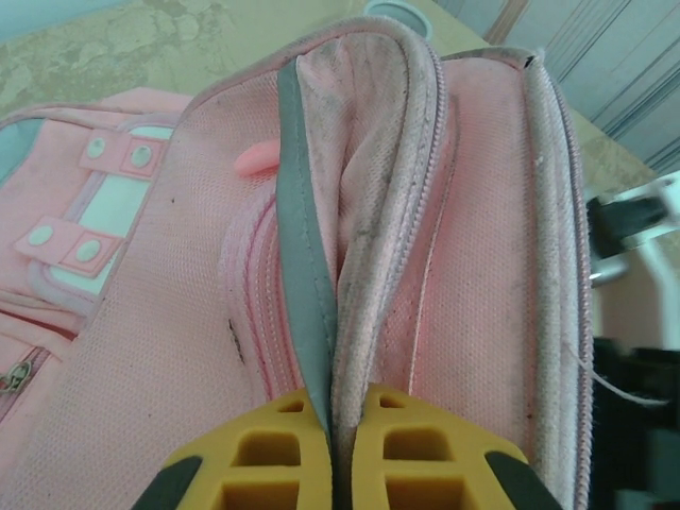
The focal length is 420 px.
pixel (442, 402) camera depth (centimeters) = 9
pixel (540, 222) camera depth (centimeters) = 10
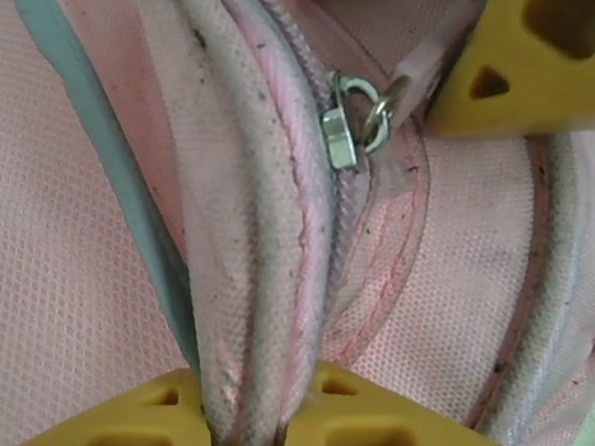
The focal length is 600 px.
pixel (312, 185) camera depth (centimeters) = 8
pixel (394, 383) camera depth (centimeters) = 11
